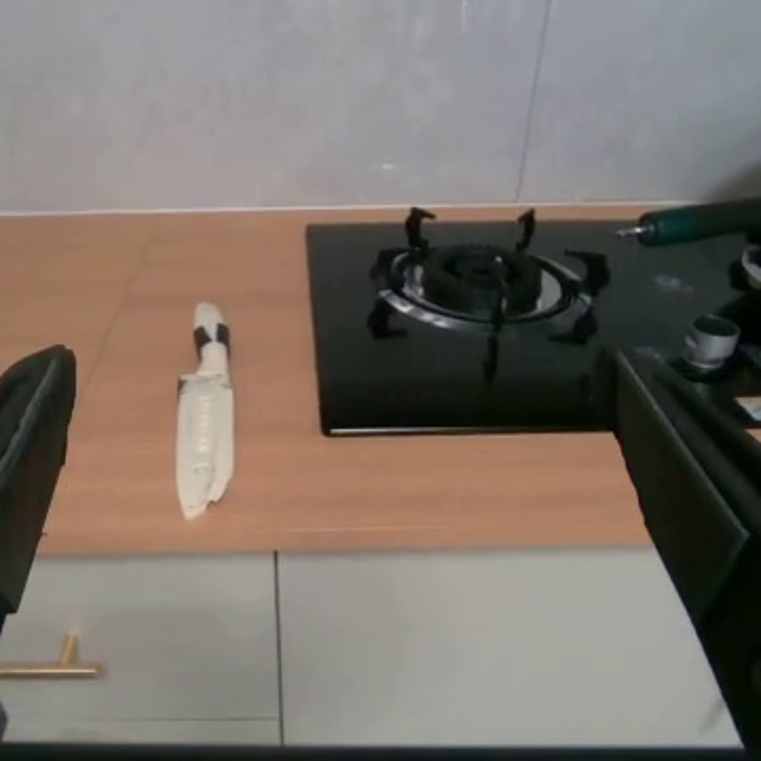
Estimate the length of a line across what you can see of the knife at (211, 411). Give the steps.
Actual size ≈ 4.2 cm
Endpoints: (178, 411), (233, 411)
Size in the image = 233 - 178 = 55 px
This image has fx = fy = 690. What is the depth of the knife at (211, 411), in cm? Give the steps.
Distance = focal length * actual size / size in the image = 690 * 4.2 / 55 = 52.7 cm
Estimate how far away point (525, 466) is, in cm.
49.6
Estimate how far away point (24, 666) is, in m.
0.54
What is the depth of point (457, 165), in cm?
92.6
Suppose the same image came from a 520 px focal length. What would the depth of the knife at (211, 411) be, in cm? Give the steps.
Distance = focal length * actual size / size in the image = 520 * 4.2 / 55 = 39.7 cm
